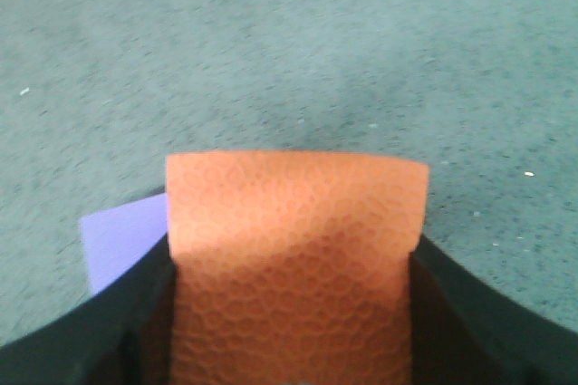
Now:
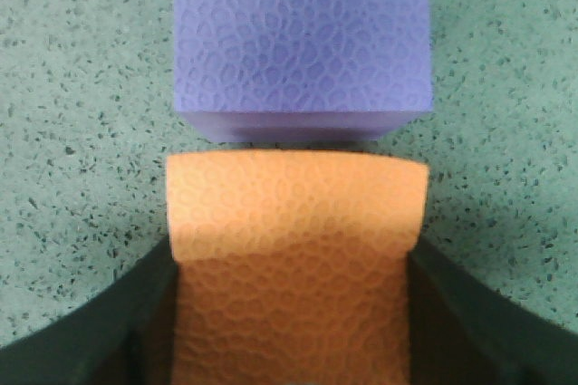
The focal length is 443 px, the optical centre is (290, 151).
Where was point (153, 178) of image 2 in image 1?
hidden
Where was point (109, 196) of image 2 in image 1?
hidden
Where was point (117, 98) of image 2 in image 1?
hidden
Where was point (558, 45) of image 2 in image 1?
hidden
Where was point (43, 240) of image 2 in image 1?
out of view
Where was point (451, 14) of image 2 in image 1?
hidden
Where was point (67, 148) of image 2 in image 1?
hidden
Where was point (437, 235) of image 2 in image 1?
hidden
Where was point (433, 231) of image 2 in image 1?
hidden
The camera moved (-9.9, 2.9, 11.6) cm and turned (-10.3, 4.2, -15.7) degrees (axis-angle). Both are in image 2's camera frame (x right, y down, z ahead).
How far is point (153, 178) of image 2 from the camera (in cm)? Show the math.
Same point in image 1: hidden, so can't triangulate
Depth ~ 15.9 cm
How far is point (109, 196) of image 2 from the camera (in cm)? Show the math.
Same point in image 1: hidden, so can't triangulate
Depth ~ 15.8 cm
